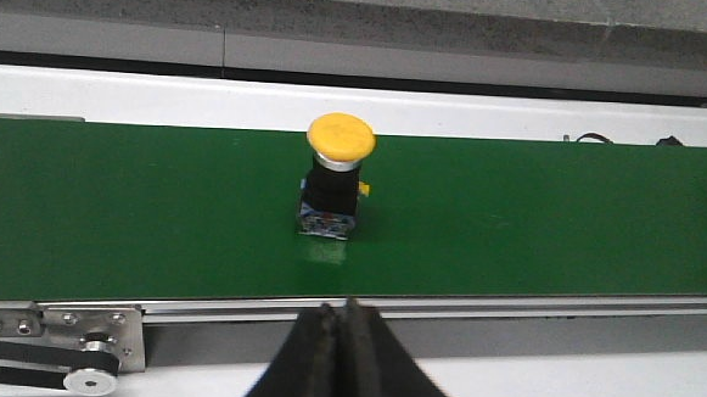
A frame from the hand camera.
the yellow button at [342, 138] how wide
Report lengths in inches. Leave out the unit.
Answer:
1.4
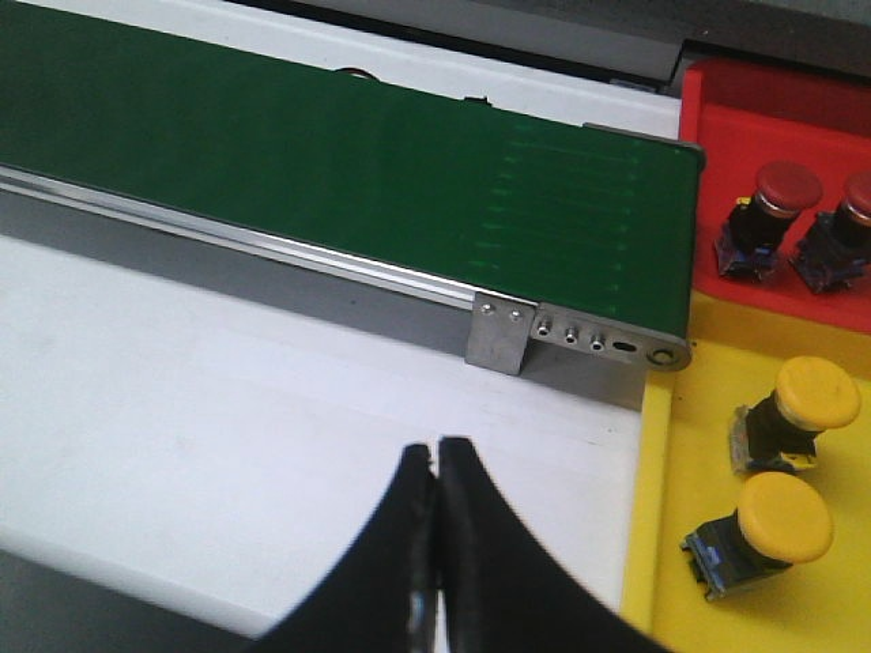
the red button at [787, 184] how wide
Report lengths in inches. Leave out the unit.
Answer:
1.4
